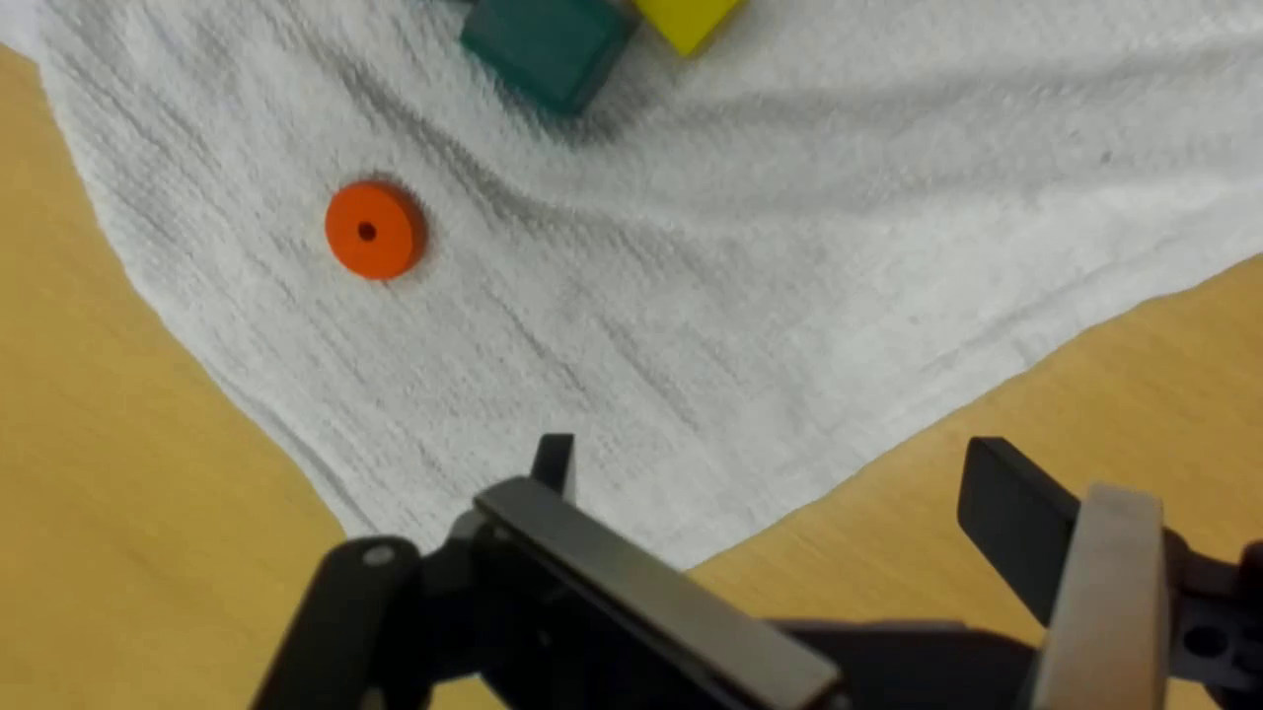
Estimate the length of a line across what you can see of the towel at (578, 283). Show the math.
Physical span ~ 39.8 cm
Edges: (133, 283), (1197, 283)
Apparent span = 1197 - 133 = 1064 px
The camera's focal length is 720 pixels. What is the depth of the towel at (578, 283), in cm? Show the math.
Depth = focal length * physical span / apparent span = 720 * 39.8 / 1064 = 26.9 cm
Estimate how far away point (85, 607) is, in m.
0.371
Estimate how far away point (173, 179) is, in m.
0.283
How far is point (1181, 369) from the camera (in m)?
0.246
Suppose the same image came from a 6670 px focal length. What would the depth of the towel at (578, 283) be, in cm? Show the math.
Depth = focal length * physical span / apparent span = 6670 * 39.8 / 1064 = 249.5 cm
